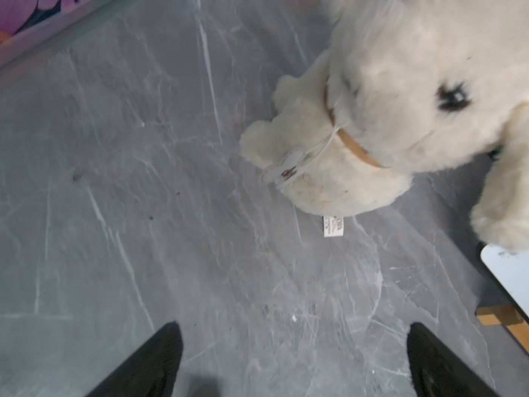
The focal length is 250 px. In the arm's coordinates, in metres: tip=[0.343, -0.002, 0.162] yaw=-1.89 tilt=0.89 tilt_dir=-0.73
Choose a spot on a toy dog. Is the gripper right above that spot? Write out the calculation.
Toy dog: pixel (417, 64)
Spot straight below the gripper: (225, 305)
Error right in the picture ~ 0.033 m
Error up in the picture ~ 0.097 m
Picture right, in the arm's axes = (cos(yaw), sin(yaw)) = (cos(-1.89), sin(-1.89)) = (-0.314, -0.949)
Picture up, in the arm's axes = (-sin(yaw), cos(yaw)) = (0.949, -0.314)
Move = error right * picture right + error up * picture up = 0.033 * (-0.314, -0.949) + 0.097 * (0.949, -0.314) = (0.082, -0.062) m
Target = tip + move = (0.343, -0.002) + (0.082, -0.062) = (0.425, -0.064) m
Distance to move = sqrt(0.082**2 + (-0.062)**2) = 0.103 m
Lined up (within 0.02 m)? 0.103 >= 0.02, so no
